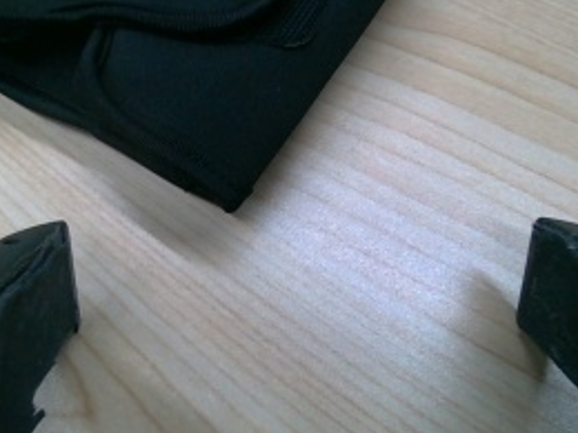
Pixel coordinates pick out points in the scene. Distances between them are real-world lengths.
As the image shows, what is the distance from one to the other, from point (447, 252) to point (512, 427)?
0.036 meters

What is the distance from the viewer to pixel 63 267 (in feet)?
0.247

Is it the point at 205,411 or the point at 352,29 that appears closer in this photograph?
the point at 205,411

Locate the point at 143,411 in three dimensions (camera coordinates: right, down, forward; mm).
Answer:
(-27, 37, 89)

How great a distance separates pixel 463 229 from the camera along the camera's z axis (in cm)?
11.1

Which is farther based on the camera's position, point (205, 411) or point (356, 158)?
point (356, 158)

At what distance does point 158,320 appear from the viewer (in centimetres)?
9.7

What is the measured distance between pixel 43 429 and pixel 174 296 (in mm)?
34

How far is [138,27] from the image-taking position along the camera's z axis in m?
0.106

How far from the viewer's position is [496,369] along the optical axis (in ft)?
0.322

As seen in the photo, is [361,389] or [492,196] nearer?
[361,389]

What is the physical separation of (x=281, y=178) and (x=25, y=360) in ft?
0.218

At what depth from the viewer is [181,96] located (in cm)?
9.8

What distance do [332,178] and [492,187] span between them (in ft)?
0.123

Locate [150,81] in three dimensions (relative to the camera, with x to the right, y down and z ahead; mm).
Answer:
(-30, -29, 100)

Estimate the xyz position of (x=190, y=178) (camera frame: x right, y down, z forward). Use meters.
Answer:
(-0.020, -0.008, 0.096)

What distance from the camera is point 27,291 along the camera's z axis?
2.51 inches

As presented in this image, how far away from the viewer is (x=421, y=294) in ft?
0.341

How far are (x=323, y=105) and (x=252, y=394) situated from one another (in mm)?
71

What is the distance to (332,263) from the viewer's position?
10.5 cm

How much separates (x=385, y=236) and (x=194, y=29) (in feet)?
0.202
